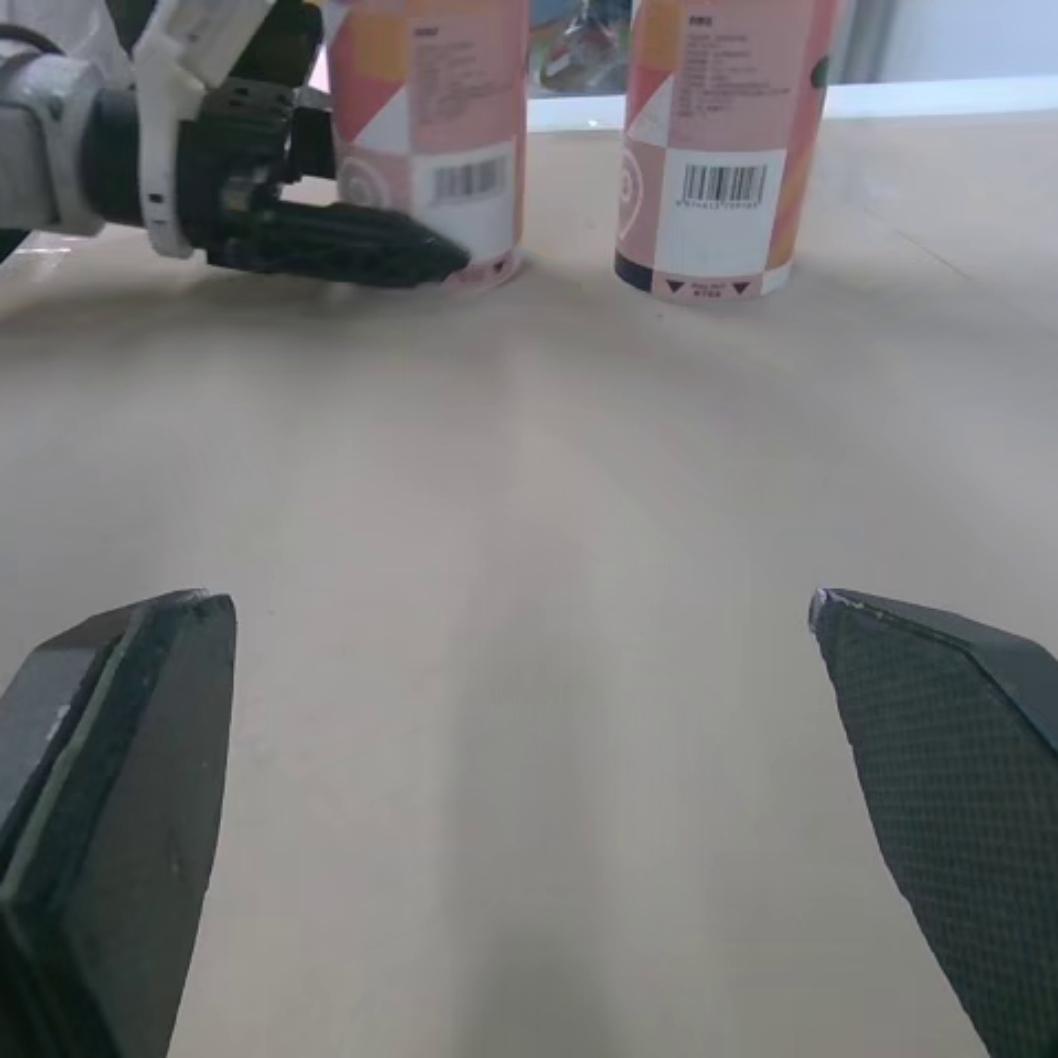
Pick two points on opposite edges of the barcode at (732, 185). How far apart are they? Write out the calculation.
Actual span ≈ 2.6 cm
Opposite edges: (684, 185), (763, 185)
Span in the image = 763 − 684 = 79 px
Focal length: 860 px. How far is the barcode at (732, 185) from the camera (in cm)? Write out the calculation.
Depth = focal length × actual span ÷ span in the image = 860 × 2.6 ÷ 79 = 28.3 cm
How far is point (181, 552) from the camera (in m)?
0.208
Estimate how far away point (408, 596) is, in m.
0.192
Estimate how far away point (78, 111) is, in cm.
30.2
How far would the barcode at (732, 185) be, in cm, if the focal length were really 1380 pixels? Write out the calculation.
Depth = focal length × actual span ÷ span in the image = 1380 × 2.6 ÷ 79 = 45.4 cm
